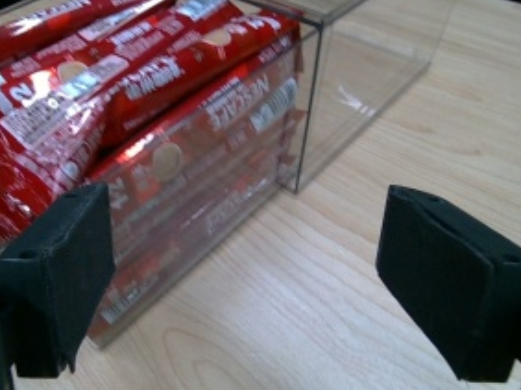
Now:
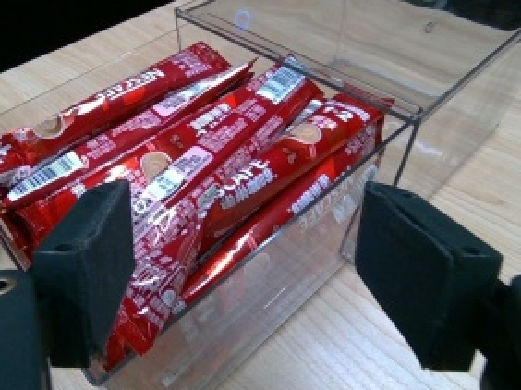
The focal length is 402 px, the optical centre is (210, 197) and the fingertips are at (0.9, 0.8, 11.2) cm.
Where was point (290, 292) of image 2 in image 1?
[220, 205]
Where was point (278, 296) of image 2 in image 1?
[206, 208]
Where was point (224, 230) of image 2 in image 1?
[134, 122]
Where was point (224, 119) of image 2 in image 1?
[143, 33]
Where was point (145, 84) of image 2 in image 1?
[70, 10]
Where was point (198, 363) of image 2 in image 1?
[125, 265]
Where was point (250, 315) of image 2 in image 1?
[177, 222]
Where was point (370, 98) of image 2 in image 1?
[282, 8]
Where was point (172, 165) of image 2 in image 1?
[88, 70]
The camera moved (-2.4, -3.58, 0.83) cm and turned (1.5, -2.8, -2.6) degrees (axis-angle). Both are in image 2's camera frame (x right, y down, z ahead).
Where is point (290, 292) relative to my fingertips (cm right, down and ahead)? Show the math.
In image 1: (220, 205)
Lens distortion: small
With the camera's turn undone = (220, 205) rotated by (-1.5, 2.8, 2.6) degrees = (239, 216)
Disparity in y = 216 − 292 = -76 px
Pixels from centre = 216 − 197 = 19 px
Depth = (focal length × move down − pixels from centre × move ahead) / disparity = (402 × (-3.58) − 19 × 0.83) / (-76) = (-1439.16 − 15.77) / (-76) = -1454.93 / (-76) = 19.1 cm
Right of the camera = (x − centre x) × depth / focal length = (290 − 210) × 19.1 / 402 = 3.8 cm
Down from the camera = (y − centre y) × depth / focal length = (292 − 197) × 19.1 / 402 = 4.5 cm
Offset = (right, down, depth) − fingertips = (3.8, 4.5, 19.1) − (0.9, 0.8, 11.2) = (2.9, 3.7, 7.9) cm
If I closed now, would that point be between the fingertips? no
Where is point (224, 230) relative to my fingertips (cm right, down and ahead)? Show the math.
In image 1: (134, 122)
Lens distortion: small
With the camera's turn undone = (134, 122) rotated by (-1.5, 2.8, 2.6) degrees = (158, 130)
Disparity in y = 130 − 230 = -100 px
Pixels from centre = 130 − 197 = -67 px
Depth = (focal length × move down − pixels from centre × move ahead) / disparity = (402 × (-3.58) − (-67) × 0.83) / (-100) = (-1439.16 − (-55.61)) / (-100) = -1383.55 / (-100) = 13.8 cm
Right of the camera = (x − centre x) × depth / focal length = (224 − 210) × 13.8 / 402 = 0.5 cm
Down from the camera = (y − centre y) × depth / focal length = (230 − 197) × 13.8 / 402 = 1.1 cm
Offset = (right, down, depth) − fingertips = (0.5, 1.1, 13.8) − (0.9, 0.8, 11.2) = (-0.4, 0.3, 2.6) cm
If I closed now, would that point be between the fingertips? no
